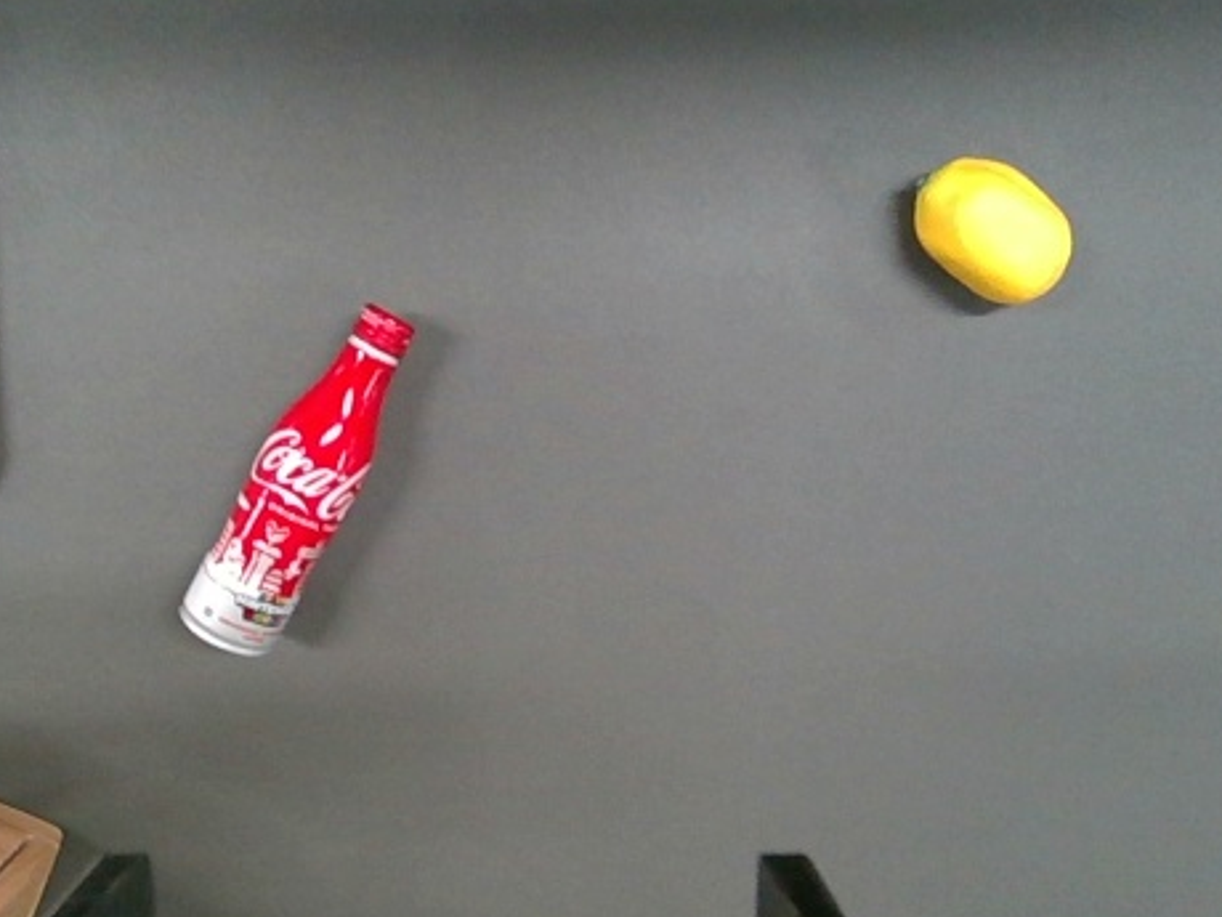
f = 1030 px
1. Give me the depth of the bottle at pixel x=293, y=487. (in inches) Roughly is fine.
19 inches
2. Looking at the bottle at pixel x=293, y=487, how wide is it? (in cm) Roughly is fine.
5 centimeters
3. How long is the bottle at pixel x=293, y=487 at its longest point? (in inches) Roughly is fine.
7 inches
